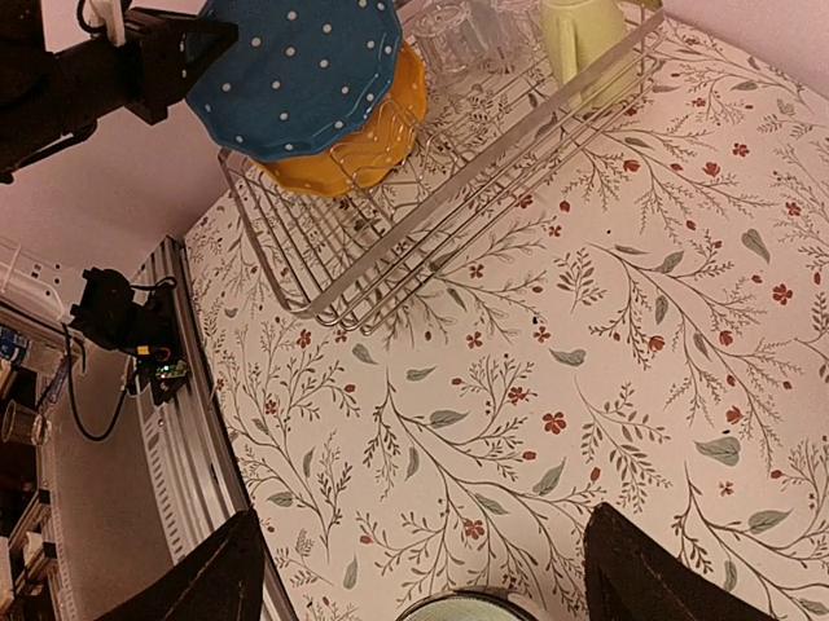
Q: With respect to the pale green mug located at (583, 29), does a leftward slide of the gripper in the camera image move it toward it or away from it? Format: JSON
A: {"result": "away from it"}
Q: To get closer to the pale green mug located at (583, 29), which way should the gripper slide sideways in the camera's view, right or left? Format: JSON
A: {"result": "right"}
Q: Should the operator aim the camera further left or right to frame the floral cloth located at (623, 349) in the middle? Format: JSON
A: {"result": "right"}
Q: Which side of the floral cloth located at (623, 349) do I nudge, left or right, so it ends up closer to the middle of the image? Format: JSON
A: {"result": "right"}
